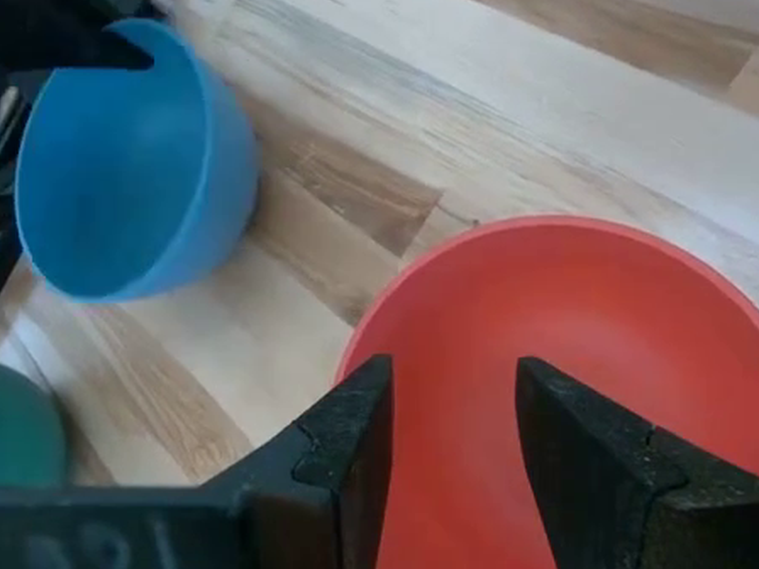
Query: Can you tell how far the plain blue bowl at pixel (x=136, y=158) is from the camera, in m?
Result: The depth is 0.336 m.
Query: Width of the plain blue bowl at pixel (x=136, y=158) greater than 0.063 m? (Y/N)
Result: Y.
